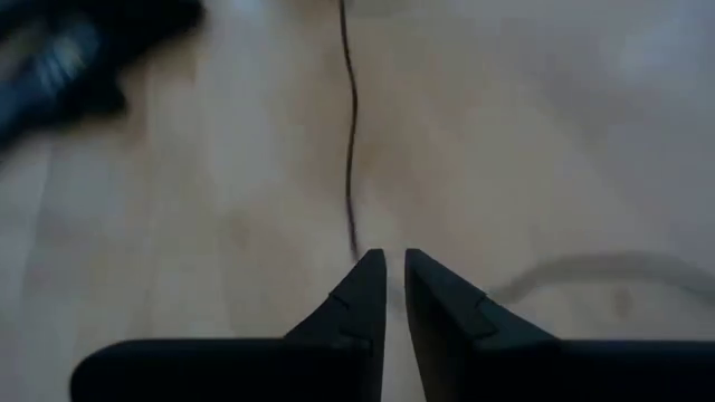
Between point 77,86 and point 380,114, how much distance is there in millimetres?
250

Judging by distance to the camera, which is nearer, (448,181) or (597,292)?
(597,292)

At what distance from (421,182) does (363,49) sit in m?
0.108

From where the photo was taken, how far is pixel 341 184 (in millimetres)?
183

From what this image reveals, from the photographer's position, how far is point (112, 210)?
0.221 metres

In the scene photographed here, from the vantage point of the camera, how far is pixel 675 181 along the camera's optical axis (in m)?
0.140

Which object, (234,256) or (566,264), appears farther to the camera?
(234,256)

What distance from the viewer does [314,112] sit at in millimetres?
214

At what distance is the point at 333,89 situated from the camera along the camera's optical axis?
0.718ft

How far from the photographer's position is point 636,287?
0.414 ft

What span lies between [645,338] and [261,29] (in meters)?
0.289

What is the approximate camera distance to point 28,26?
0.403m

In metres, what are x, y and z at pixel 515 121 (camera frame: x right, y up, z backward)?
(0.072, 0.039, -0.173)

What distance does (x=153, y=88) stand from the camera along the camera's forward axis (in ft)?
0.906

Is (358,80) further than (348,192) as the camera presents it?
Yes

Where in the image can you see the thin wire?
[353, 241]

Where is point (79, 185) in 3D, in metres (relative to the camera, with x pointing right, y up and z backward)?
(-0.191, 0.012, -0.242)

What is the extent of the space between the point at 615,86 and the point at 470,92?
0.064 meters
